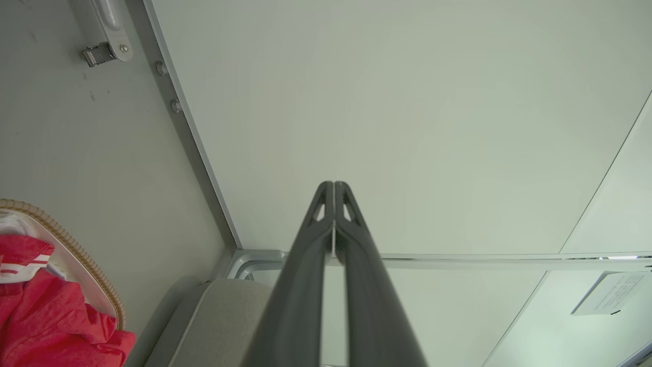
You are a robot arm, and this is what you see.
Guess how far pixel (355,142) is from the lens. Give it in inches.
25
Pixel (96,81) or pixel (138,162): which one is farther away from the camera?
pixel (138,162)
How far is pixel (355,142) from pixel (121,58)? Give it in inches.
21
What's nearer the camera in this picture, pixel (297,146) or pixel (121,58)?
pixel (121,58)
what depth is pixel (116,37) at
Give it in inches.
17
Compute the depth of pixel (139,53) in camera coordinates. Give it in inches.
22
